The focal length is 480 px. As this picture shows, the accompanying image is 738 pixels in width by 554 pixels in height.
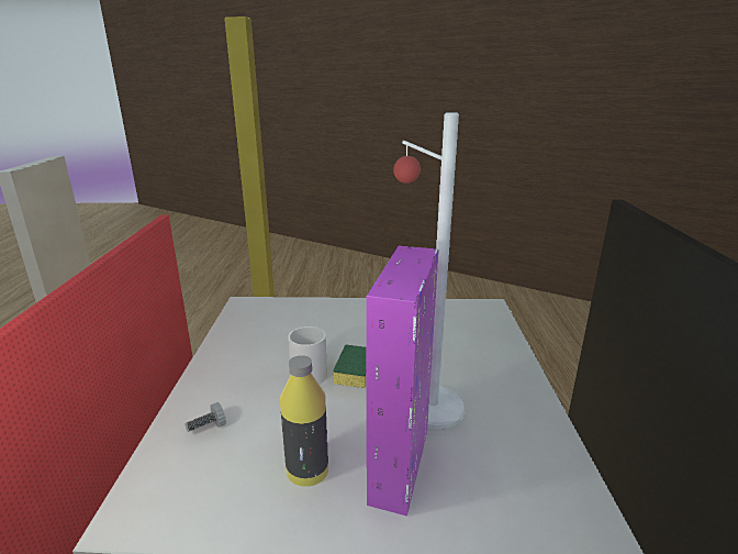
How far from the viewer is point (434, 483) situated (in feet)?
2.230

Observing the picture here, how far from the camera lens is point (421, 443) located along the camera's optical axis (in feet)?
2.288

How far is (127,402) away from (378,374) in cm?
65.3

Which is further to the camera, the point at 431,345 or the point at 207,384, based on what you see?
the point at 207,384

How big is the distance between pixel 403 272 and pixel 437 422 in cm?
31.3

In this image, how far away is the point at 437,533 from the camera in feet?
1.991

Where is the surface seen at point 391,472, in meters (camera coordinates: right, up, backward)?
(0.027, -0.243, -0.605)

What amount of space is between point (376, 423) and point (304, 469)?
0.148 meters

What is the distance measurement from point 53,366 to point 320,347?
1.404 ft

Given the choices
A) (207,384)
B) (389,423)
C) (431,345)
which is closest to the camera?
(389,423)

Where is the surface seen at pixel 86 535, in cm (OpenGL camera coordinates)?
(-35.6, -32.7, -58.2)

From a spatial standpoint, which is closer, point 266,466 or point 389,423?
point 389,423

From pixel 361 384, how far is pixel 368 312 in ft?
1.234

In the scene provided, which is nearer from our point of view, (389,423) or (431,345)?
(389,423)

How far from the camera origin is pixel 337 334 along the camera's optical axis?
1045 millimetres

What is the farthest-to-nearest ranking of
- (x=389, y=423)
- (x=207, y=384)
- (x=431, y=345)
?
(x=207, y=384) > (x=431, y=345) > (x=389, y=423)

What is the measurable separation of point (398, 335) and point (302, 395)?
0.171 meters

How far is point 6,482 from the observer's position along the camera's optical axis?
618mm

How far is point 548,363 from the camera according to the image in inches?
93.36

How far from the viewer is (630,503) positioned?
3.399 feet

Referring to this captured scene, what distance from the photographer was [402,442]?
0.582m

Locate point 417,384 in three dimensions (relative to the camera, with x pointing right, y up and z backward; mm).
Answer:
(57, -129, -586)

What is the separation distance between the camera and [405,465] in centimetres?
59.5
